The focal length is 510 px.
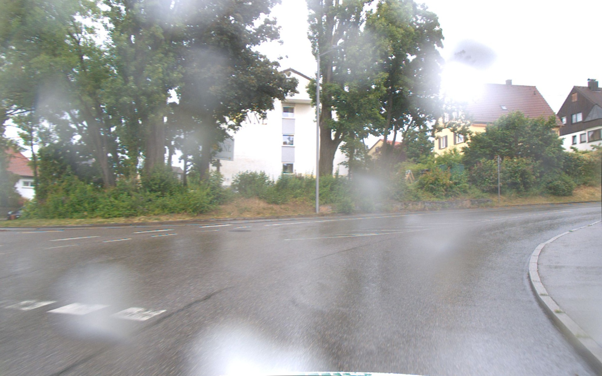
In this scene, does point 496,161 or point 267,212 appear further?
point 496,161

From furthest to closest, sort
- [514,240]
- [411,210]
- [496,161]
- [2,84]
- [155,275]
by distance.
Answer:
[496,161], [411,210], [2,84], [514,240], [155,275]

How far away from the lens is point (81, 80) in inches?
857

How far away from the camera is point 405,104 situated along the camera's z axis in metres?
37.2

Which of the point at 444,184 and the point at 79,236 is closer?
the point at 79,236

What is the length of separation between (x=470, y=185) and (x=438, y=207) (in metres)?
7.64

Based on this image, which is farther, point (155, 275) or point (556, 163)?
point (556, 163)

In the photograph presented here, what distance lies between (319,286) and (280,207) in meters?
18.2

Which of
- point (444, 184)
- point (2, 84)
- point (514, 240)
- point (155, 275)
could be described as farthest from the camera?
point (444, 184)

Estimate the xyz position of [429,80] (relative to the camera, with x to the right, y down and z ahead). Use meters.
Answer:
(8.63, -6.93, 35.35)

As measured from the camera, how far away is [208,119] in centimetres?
2668

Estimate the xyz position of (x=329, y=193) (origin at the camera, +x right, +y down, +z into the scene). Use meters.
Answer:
(1.29, 0.45, 27.71)

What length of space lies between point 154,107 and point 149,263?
13648 mm

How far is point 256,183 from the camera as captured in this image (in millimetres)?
27186

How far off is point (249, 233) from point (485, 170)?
2381cm

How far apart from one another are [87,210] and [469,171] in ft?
91.8

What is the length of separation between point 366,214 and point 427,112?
692 inches

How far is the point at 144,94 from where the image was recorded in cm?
2201

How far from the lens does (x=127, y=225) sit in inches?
806

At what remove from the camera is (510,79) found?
201 feet

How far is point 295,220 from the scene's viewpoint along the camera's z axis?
22.4m

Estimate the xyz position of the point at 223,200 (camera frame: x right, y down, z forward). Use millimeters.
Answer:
(-3944, 685, 24279)

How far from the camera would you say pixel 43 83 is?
2202 cm
